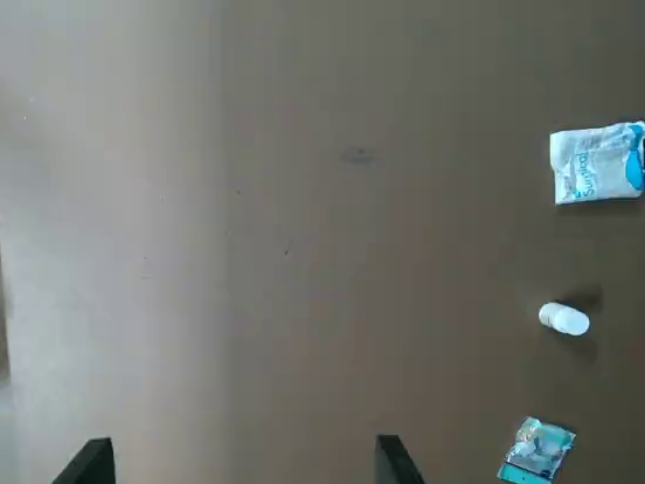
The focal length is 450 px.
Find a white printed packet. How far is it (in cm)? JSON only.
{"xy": [595, 163], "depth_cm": 56.4}
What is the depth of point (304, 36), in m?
0.57
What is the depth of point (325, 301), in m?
0.61
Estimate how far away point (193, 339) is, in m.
0.63
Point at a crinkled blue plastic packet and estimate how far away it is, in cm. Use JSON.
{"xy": [535, 456], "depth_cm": 63.0}
